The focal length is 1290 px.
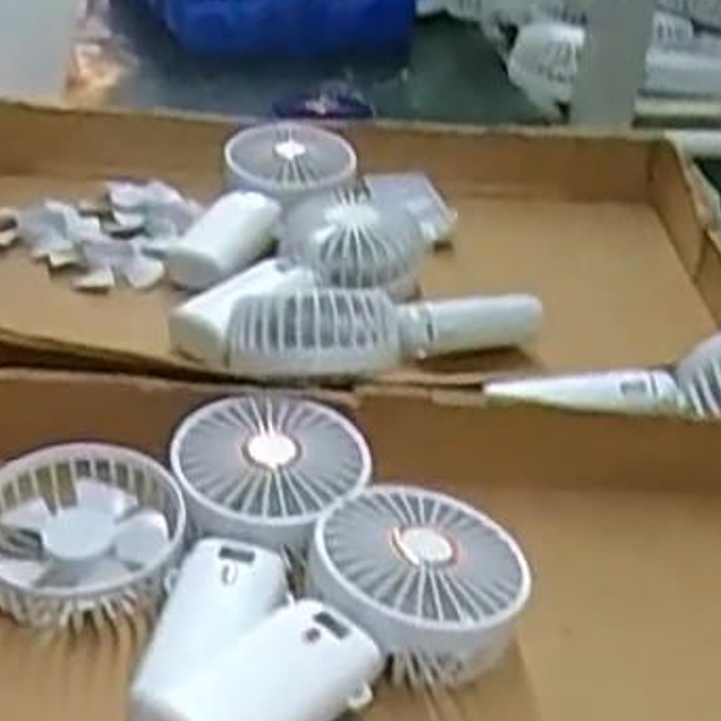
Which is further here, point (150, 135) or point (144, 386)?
point (150, 135)

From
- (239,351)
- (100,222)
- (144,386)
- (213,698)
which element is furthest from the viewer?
(100,222)

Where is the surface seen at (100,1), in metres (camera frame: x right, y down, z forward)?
(-0.259, -0.357, 1.286)

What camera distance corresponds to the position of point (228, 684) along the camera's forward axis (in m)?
0.43

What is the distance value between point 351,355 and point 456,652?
193mm

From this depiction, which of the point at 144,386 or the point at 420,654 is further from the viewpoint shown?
the point at 144,386

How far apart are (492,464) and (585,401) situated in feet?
0.18

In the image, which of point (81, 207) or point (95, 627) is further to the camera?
point (81, 207)

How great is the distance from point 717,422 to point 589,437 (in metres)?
0.06

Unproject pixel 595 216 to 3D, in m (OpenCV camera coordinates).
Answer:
(0.165, -0.101, 0.926)

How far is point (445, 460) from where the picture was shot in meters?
0.63

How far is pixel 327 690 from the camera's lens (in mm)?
448

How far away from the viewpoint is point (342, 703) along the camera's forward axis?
17.82 inches

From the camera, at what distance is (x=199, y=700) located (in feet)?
1.38

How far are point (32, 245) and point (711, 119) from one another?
58.4 cm

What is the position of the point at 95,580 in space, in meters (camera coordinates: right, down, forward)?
(-0.110, 0.091, 0.523)

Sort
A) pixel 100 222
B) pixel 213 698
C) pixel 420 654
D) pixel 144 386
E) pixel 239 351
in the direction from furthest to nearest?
pixel 100 222 > pixel 239 351 > pixel 144 386 > pixel 420 654 > pixel 213 698

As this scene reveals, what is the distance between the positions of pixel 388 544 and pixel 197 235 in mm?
351

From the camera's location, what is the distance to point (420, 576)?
50.7cm

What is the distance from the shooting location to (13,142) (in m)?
0.90

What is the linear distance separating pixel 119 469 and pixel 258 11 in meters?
0.75

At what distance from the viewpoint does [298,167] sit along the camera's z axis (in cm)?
88.1

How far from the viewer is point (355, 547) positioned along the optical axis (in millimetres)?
516
